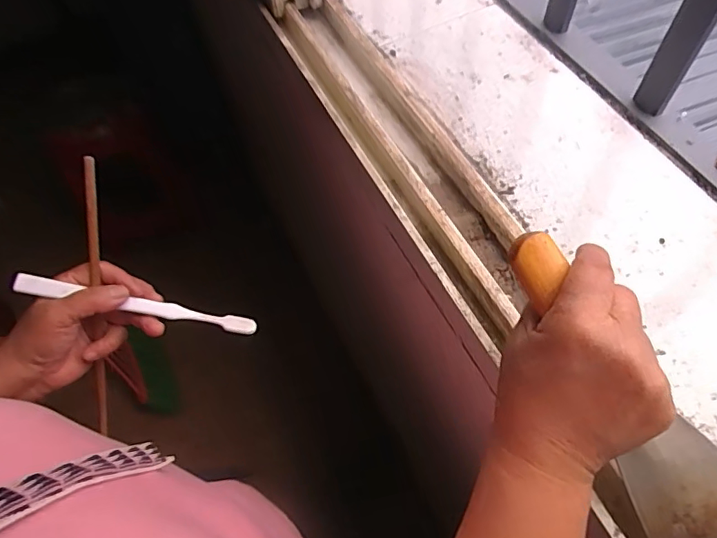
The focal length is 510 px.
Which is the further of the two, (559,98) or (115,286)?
(559,98)

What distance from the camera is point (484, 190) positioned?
1.351 ft

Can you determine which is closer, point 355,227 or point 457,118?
point 457,118

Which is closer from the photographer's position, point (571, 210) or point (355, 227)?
point (571, 210)

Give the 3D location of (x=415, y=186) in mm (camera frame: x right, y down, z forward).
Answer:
(47, -68, 419)

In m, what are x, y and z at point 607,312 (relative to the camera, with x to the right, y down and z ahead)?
(0.122, 0.021, 0.247)

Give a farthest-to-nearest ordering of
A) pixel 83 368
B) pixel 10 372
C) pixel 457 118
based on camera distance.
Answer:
1. pixel 457 118
2. pixel 83 368
3. pixel 10 372

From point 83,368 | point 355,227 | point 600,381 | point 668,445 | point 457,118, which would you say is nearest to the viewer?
point 600,381

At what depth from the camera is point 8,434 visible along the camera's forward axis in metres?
0.302

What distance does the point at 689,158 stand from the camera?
1.407ft

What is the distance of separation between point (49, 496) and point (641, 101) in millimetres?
520

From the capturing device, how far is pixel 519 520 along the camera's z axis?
24.7cm

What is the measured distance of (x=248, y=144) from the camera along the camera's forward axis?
1368 mm

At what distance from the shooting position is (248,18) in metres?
1.139

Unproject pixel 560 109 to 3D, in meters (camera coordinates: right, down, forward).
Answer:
(0.186, -0.147, 0.467)

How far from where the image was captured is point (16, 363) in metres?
0.374

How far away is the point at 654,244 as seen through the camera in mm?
393

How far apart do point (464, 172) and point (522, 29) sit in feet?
0.706

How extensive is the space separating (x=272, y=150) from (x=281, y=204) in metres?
0.157

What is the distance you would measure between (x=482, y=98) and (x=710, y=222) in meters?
0.218

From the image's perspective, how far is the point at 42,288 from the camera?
1.285ft

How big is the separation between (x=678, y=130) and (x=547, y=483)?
352 mm

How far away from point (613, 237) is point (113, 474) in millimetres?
382
